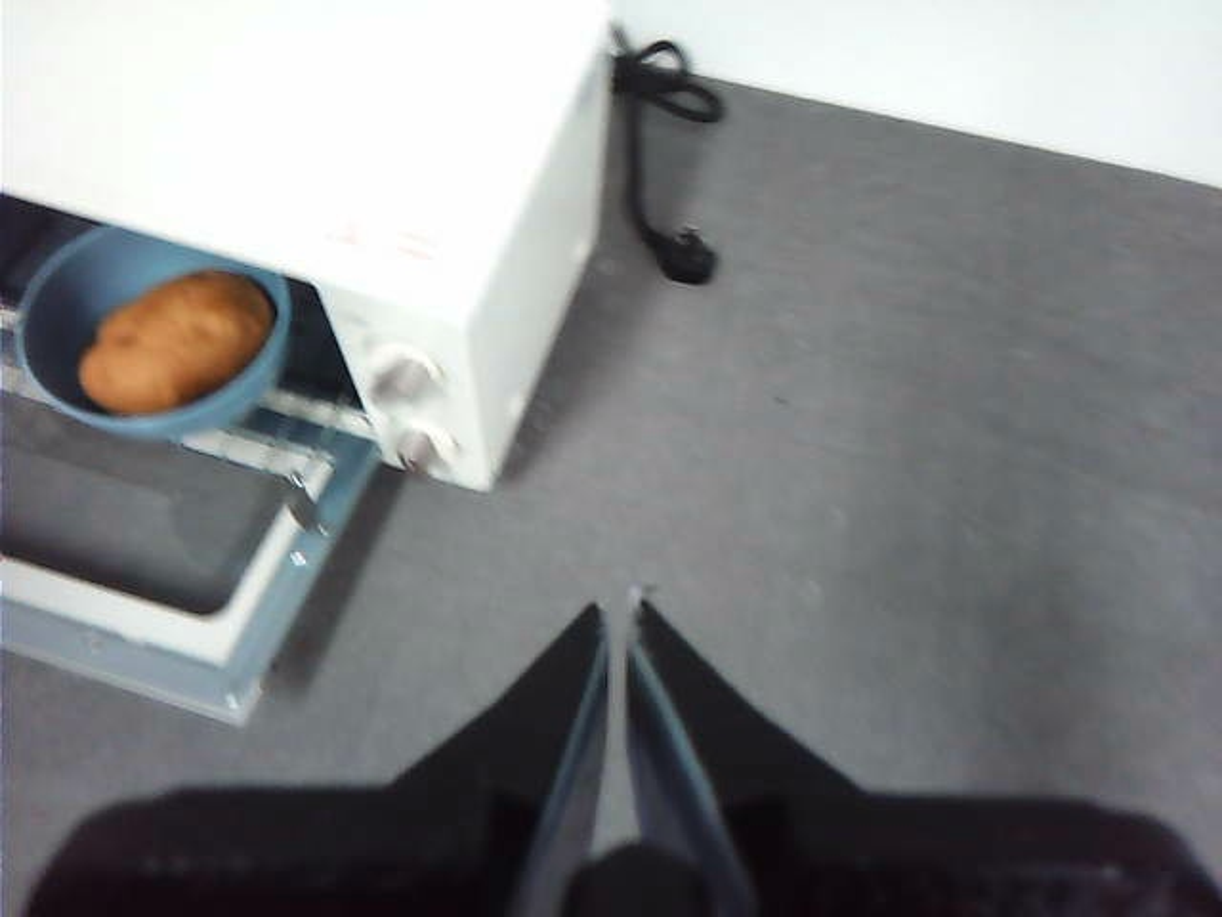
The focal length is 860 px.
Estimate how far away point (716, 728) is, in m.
0.09
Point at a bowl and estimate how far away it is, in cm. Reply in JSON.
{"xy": [107, 266], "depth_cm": 42.8}
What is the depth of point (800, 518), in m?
0.54
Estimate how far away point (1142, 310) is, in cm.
63.5
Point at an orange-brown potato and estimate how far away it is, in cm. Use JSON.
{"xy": [167, 348], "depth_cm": 39.6}
